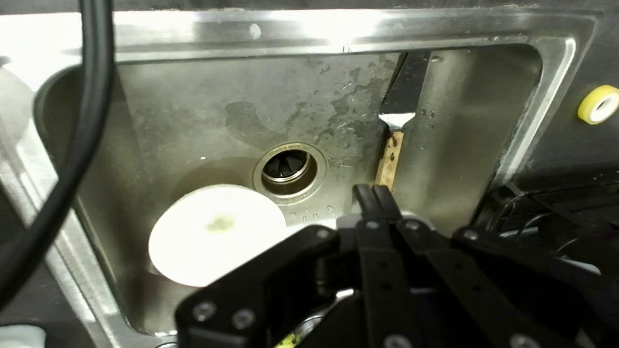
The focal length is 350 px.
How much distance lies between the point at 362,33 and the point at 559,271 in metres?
0.231

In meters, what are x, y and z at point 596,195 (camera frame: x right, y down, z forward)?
(0.353, 0.027, 0.439)

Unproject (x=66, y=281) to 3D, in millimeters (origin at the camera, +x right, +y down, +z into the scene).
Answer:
(-238, 105, 346)

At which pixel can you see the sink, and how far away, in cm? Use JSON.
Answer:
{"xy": [290, 29], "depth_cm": 26.4}

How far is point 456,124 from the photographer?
51.1 centimetres

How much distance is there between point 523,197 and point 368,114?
22.1 centimetres

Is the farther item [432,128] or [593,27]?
[432,128]

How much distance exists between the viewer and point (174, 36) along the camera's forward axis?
24.4cm

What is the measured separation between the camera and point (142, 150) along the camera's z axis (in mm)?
430

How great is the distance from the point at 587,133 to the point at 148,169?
0.564 m

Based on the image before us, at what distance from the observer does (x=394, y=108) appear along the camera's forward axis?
1.660 feet

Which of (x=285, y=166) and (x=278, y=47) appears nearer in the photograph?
(x=278, y=47)

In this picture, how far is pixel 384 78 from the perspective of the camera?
18.66 inches

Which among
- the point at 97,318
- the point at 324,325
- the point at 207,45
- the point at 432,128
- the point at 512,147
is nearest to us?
the point at 324,325

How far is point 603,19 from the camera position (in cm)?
35.4

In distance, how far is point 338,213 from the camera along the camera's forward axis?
0.615 m

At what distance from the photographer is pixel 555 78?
37.9 cm

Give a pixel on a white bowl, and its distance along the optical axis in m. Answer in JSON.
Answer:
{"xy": [217, 237], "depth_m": 0.508}

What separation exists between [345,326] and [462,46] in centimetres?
31.0
